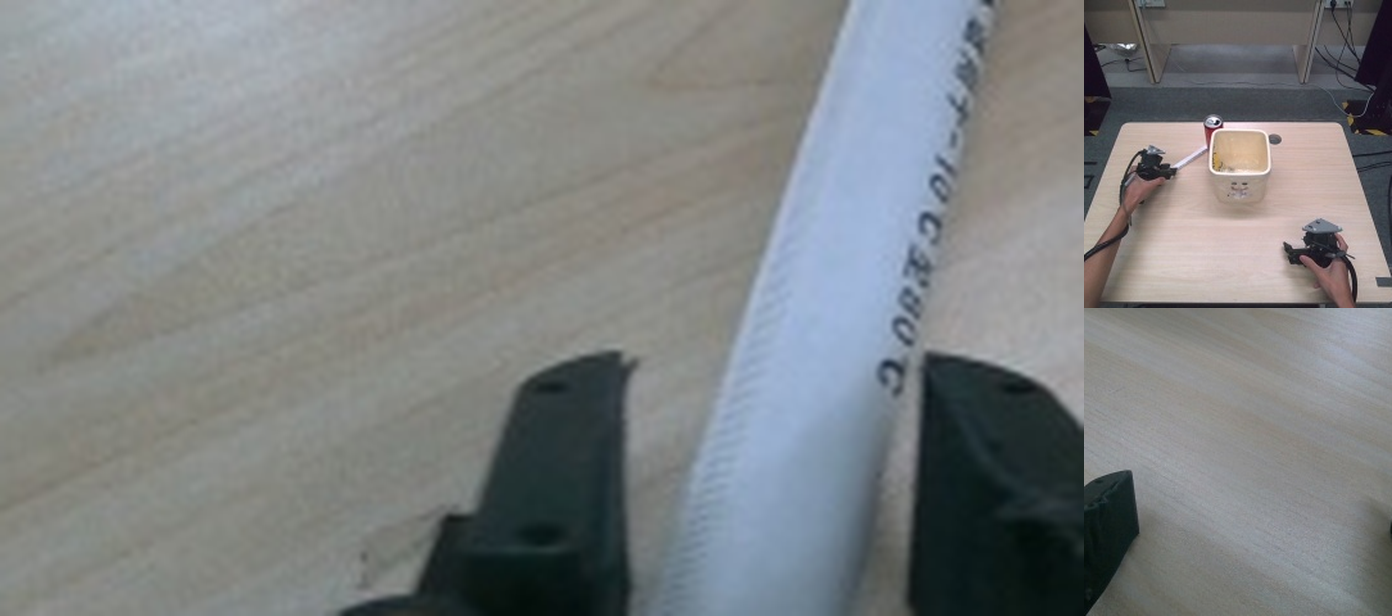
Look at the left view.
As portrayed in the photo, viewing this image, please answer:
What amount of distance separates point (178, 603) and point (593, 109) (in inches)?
2.80

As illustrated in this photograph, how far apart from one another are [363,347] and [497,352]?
1.4 cm

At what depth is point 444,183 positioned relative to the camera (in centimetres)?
13.6

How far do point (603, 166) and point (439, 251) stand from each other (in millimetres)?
22

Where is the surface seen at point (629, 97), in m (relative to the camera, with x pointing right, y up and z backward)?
(0.011, 0.025, -0.140)

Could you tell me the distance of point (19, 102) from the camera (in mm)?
147

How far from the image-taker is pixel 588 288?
0.127 m

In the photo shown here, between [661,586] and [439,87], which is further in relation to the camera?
[439,87]

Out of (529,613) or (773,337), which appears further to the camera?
(773,337)

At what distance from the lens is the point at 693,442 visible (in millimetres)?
117

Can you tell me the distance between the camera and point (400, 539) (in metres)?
0.114

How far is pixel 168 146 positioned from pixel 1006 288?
0.098 metres

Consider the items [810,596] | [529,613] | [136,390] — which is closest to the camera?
[529,613]

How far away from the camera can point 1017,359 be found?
118 millimetres

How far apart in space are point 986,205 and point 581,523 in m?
0.078

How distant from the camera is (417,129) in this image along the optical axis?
14.0 cm

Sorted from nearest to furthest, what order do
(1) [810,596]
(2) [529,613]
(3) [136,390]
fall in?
1. (2) [529,613]
2. (1) [810,596]
3. (3) [136,390]

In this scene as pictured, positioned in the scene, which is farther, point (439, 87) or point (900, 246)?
point (439, 87)

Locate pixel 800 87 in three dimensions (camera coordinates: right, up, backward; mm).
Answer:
(32, 27, -139)

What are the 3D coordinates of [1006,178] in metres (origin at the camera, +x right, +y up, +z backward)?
(0.054, 0.015, -0.130)

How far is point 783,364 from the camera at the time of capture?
0.102 meters

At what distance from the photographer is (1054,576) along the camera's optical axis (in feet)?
0.217

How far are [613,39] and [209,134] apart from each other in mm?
49
